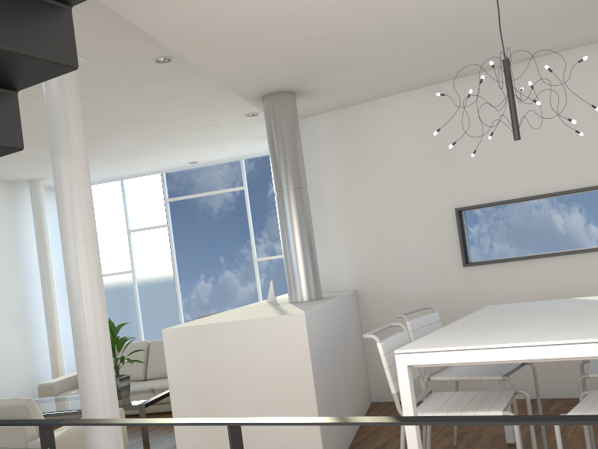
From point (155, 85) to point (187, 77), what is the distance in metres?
0.25

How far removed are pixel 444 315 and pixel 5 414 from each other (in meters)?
2.86

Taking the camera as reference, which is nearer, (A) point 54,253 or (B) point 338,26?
(B) point 338,26

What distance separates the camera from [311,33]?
3.38 meters

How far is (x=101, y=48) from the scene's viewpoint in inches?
148

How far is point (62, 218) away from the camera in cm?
278

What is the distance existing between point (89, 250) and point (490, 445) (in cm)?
228

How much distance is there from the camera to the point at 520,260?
4.50 meters

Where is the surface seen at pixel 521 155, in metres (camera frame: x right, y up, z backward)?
(1.46, 0.45, -4.49)

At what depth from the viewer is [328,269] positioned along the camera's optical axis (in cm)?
518

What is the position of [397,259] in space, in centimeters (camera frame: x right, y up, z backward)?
(71, -25, -491)

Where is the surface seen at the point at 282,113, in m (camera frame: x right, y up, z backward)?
(-0.10, 0.72, -4.39)

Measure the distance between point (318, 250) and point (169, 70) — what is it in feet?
5.79

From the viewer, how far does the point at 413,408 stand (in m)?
2.35

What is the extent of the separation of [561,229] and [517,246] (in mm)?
302

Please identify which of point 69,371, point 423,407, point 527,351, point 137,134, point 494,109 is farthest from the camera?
point 69,371

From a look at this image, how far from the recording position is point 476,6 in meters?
3.33

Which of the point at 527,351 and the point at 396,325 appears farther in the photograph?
the point at 396,325

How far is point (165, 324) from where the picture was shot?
8.17m

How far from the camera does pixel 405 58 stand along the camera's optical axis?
13.3ft

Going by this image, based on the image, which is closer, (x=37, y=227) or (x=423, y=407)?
(x=423, y=407)

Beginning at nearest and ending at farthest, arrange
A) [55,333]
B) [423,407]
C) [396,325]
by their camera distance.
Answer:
[423,407], [396,325], [55,333]

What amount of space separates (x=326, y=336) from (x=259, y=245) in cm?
430
